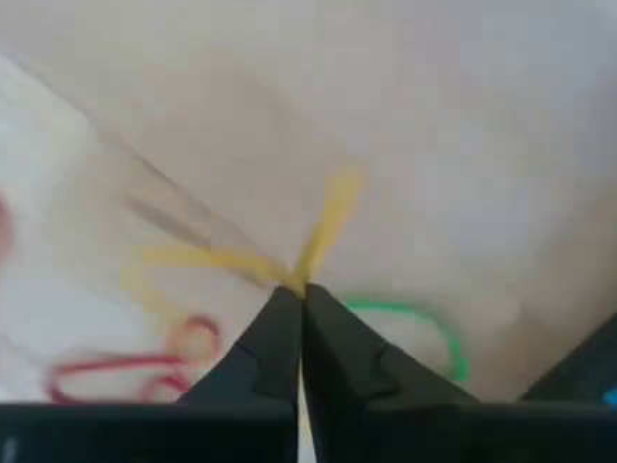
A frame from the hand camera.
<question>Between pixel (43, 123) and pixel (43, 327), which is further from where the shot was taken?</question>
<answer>pixel (43, 327)</answer>
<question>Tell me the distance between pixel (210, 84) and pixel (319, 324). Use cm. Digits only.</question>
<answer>10.5</answer>
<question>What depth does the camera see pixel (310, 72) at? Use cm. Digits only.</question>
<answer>15.9</answer>
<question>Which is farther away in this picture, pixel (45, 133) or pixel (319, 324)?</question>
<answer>pixel (45, 133)</answer>
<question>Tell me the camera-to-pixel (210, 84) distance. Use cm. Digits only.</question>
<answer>15.5</answer>
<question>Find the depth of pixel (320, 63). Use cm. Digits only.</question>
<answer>15.9</answer>
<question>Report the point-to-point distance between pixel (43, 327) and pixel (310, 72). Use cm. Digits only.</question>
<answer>14.3</answer>
